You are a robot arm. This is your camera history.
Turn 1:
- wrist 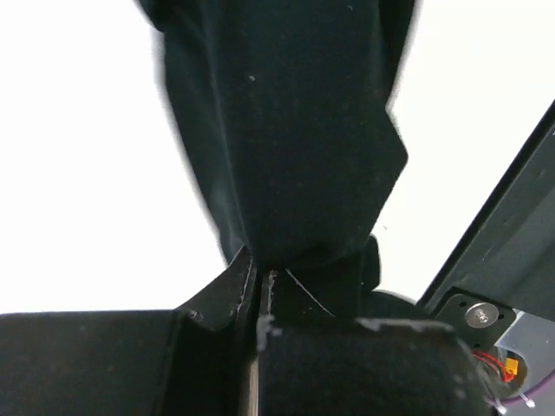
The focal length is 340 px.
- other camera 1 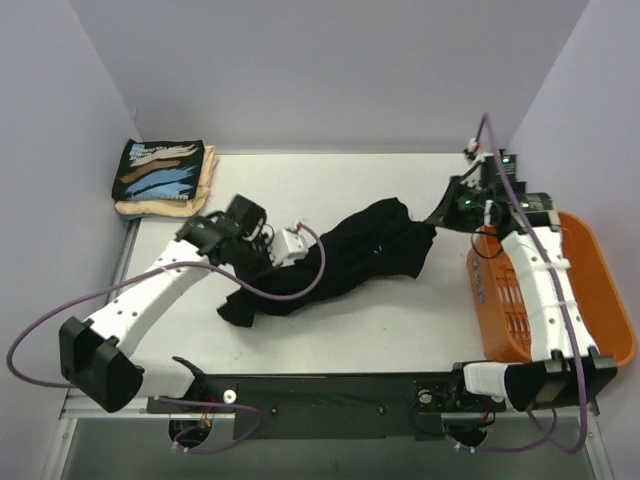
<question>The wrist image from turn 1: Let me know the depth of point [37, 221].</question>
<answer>I'd say 31.9 centimeters.</answer>
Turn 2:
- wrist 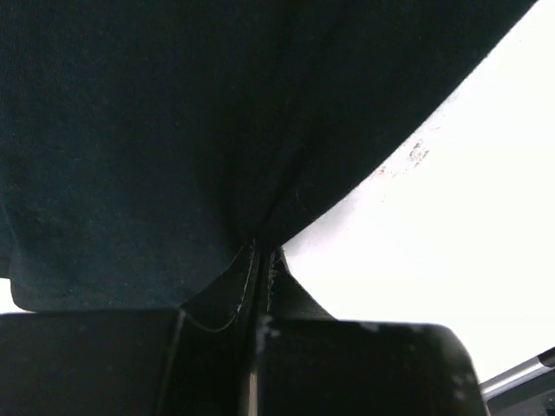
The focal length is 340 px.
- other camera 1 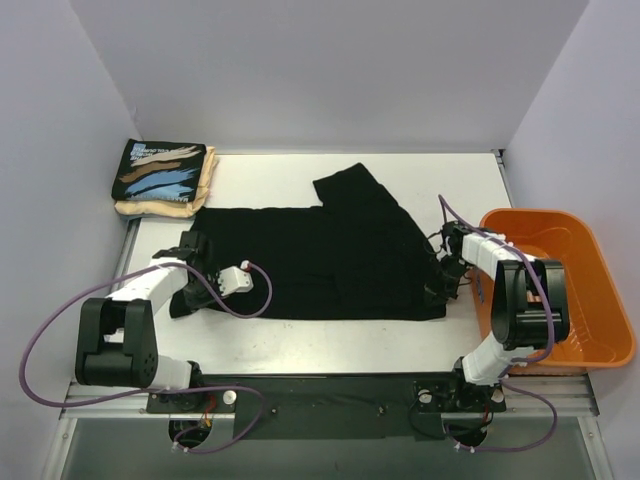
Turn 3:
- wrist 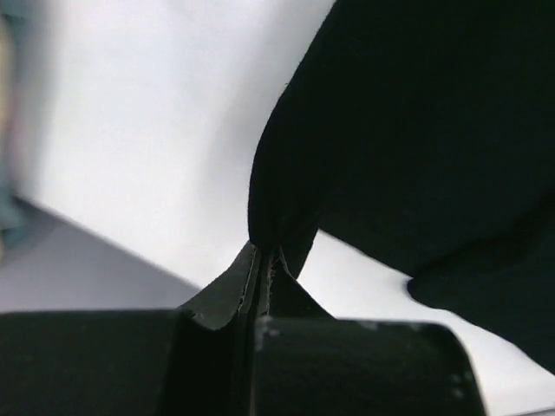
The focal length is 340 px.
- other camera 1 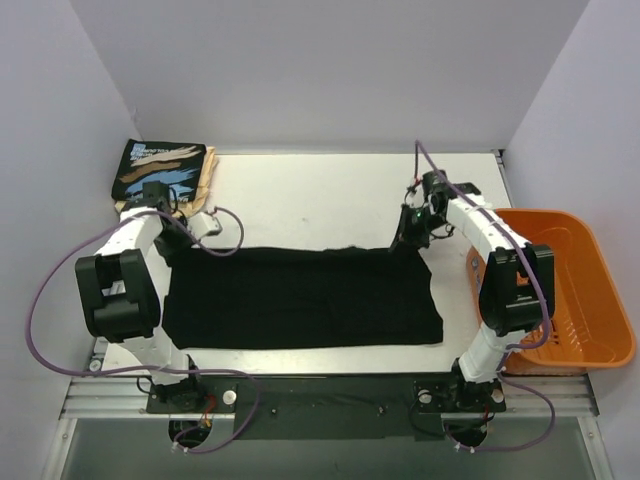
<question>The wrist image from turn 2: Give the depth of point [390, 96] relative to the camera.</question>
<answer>9.8 centimeters or so.</answer>
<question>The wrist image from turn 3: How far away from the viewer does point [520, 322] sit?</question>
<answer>Somewhere near 21.3 centimeters.</answer>
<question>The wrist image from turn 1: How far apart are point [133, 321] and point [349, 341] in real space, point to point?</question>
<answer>Looks like 2.1 centimeters.</answer>
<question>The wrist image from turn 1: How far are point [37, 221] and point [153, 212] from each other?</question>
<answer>Just about 11.7 centimeters.</answer>
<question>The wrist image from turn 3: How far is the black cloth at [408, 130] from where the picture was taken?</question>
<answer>Maybe 14.8 centimeters.</answer>
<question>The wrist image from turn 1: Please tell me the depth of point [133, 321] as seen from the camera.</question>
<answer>Approximately 3.3 centimeters.</answer>
